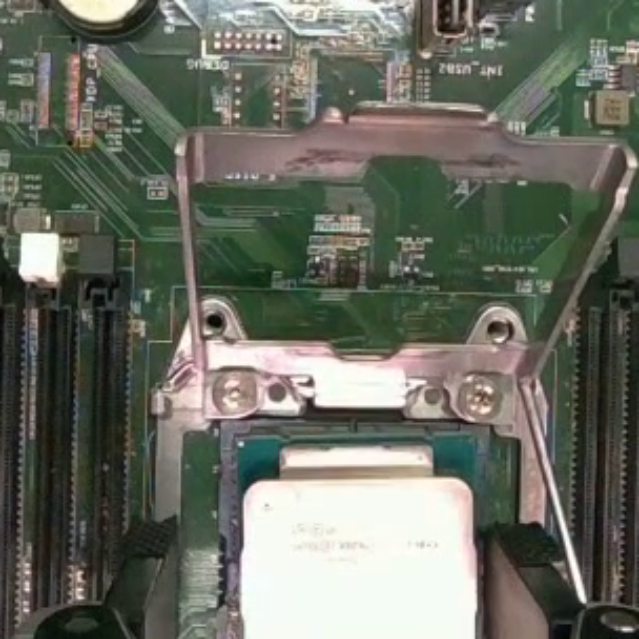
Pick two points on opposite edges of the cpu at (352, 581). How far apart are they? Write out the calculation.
Actual size: about 4.2 cm
Endpoints: (238, 581), (478, 581)
Apparent size = 478 - 238 = 240 px
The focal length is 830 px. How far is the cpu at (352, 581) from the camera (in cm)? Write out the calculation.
Depth = focal length * actual size / apparent size = 830 * 4.2 / 240 = 14.5 cm
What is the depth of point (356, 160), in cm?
16.5
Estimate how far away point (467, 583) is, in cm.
14.3
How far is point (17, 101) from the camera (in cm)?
16.3
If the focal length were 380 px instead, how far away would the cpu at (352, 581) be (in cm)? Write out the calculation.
Depth = focal length * actual size / apparent size = 380 * 4.2 / 240 = 6.7 cm
